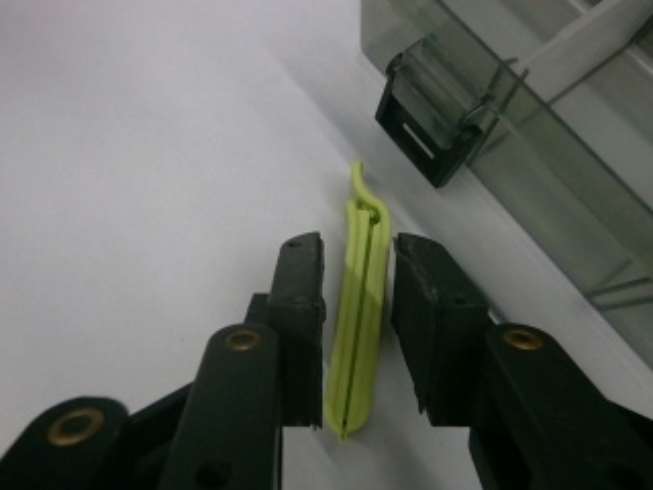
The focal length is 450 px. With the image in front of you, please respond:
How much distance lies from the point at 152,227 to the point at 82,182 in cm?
2.7

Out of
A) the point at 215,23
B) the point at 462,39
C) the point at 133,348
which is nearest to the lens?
the point at 462,39

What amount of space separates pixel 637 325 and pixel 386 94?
7.8 centimetres

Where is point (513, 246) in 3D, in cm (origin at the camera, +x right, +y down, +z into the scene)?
(4.9, 0.0, 11.7)

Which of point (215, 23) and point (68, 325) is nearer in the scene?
point (68, 325)

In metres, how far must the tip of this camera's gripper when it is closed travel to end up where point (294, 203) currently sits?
0.027

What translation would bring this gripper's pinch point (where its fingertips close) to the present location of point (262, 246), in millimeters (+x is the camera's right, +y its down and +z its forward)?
(-25, -6, 8)

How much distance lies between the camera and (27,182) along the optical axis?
5.10 inches

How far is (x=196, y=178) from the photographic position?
0.127 meters

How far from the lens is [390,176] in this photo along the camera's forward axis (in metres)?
0.124

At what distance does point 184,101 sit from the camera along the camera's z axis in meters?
0.134

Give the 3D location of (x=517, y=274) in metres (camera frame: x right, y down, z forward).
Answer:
(0.049, 0.008, 0.115)

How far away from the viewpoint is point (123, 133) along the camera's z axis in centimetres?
13.2

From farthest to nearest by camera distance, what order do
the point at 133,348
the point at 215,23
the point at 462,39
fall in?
the point at 215,23 > the point at 133,348 > the point at 462,39

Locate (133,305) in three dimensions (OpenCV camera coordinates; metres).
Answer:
(-0.052, 0.016, 0.119)

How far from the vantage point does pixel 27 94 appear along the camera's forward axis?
0.137 meters

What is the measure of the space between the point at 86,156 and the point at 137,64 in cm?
3.3

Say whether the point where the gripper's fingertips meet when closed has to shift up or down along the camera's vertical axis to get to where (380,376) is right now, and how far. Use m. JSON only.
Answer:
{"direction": "down", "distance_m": 0.025}

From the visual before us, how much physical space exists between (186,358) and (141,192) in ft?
0.161

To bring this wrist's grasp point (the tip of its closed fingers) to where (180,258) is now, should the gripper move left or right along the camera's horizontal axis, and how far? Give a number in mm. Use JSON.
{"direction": "left", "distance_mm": 48}

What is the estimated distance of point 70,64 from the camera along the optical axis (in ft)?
0.458

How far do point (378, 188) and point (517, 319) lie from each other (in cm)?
4.9

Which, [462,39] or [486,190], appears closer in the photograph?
[462,39]

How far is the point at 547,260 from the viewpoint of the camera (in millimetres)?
115

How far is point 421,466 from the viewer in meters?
0.105

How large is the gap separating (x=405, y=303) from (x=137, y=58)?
0.379 ft

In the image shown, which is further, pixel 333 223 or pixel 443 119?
pixel 333 223
